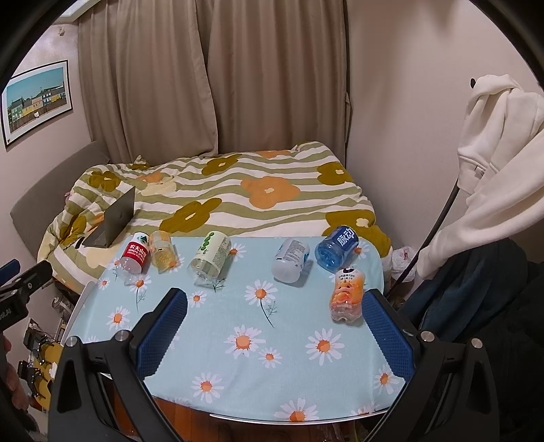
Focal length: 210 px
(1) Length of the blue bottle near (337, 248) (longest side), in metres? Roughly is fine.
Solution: 0.10m, roughly.
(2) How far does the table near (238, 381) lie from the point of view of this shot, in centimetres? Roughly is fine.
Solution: Estimated at 26cm.
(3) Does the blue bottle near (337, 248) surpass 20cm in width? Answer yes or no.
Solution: No
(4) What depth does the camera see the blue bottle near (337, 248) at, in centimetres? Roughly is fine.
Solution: Roughly 39cm from the viewpoint.
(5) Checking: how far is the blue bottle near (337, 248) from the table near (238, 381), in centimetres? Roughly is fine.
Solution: My estimate is 30cm.
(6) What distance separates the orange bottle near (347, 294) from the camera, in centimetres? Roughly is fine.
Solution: Roughly 31cm from the viewpoint.
